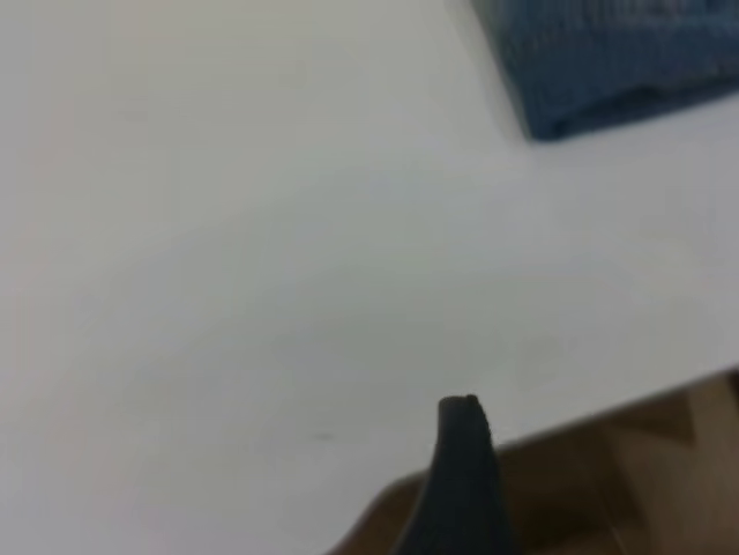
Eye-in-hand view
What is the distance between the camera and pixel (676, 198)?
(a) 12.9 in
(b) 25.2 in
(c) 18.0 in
(c)
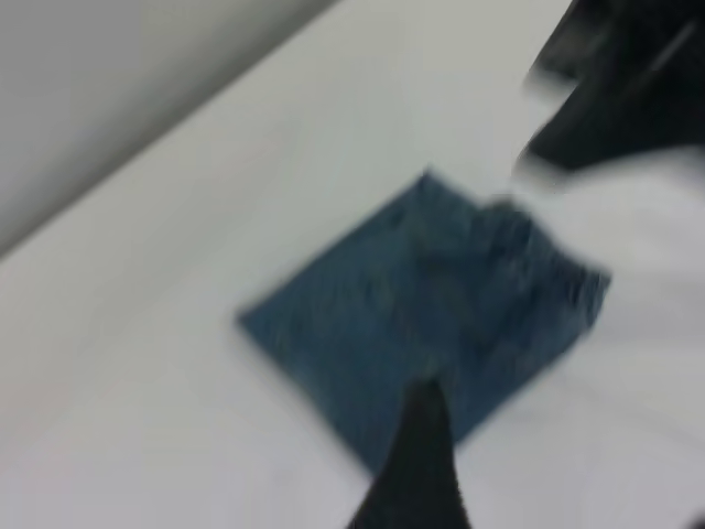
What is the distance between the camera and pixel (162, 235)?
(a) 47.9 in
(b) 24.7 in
(b)
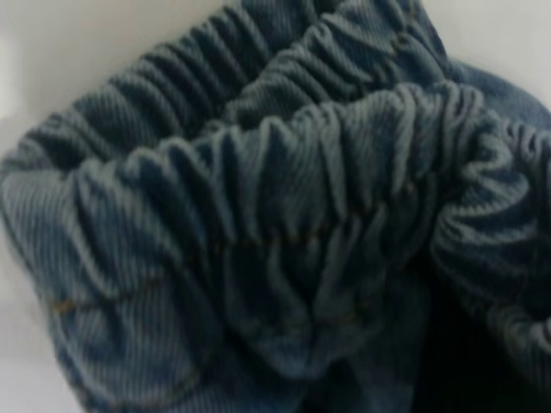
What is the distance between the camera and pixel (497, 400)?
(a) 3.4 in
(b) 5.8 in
(a)
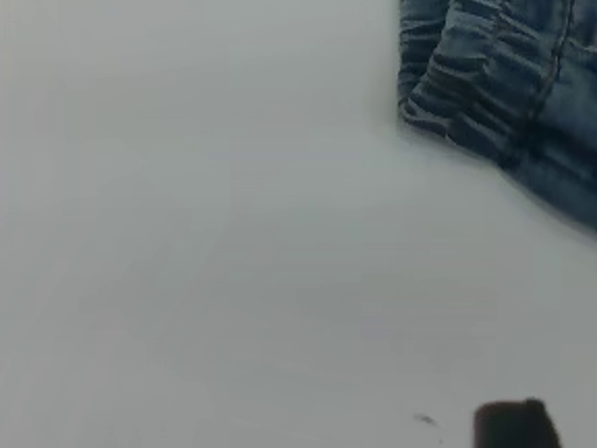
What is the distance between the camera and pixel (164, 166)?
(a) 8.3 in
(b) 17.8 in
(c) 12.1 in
(b)
